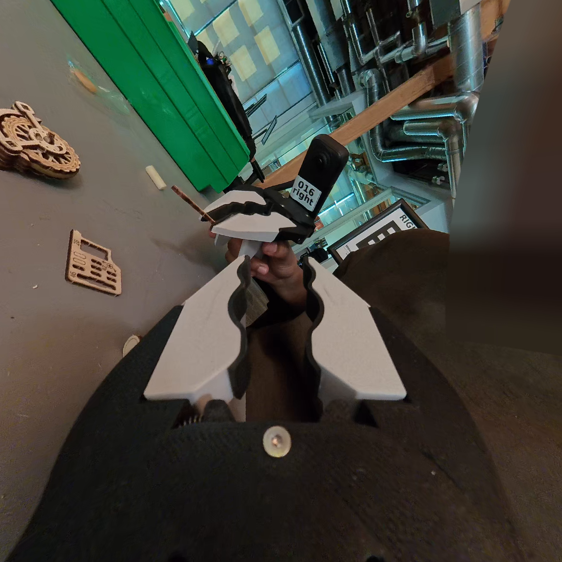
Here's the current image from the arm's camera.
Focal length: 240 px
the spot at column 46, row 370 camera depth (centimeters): 9.7
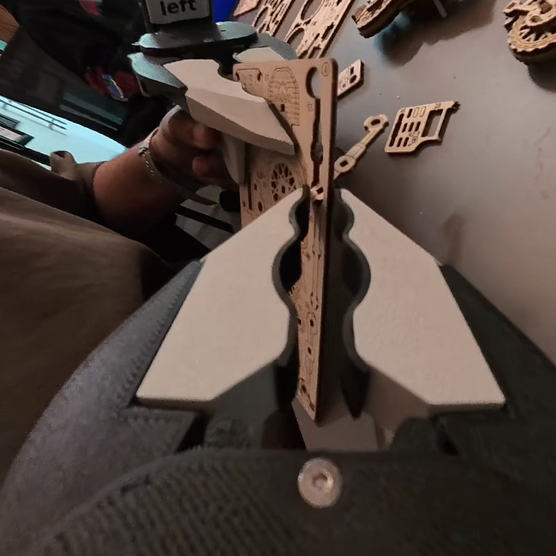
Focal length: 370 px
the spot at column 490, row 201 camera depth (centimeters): 14.6
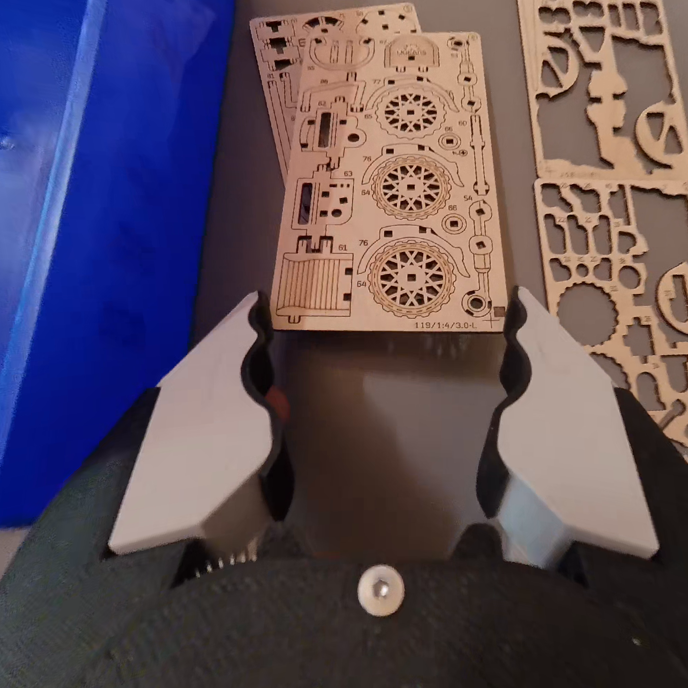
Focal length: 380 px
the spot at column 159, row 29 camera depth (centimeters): 12.0
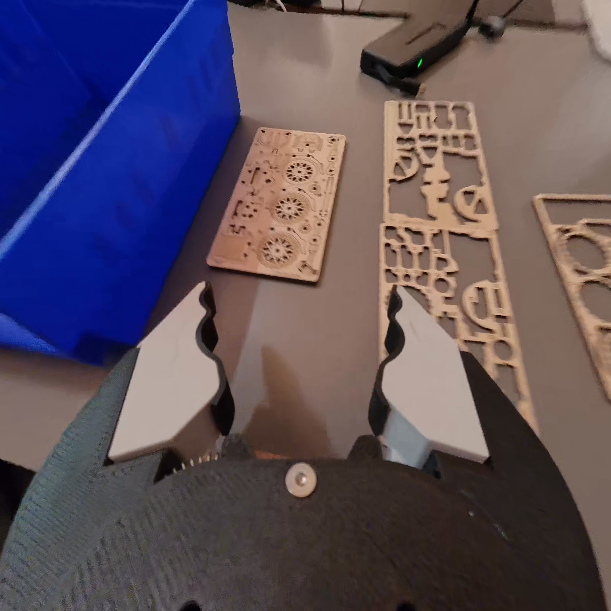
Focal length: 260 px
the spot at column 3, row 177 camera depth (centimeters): 24.3
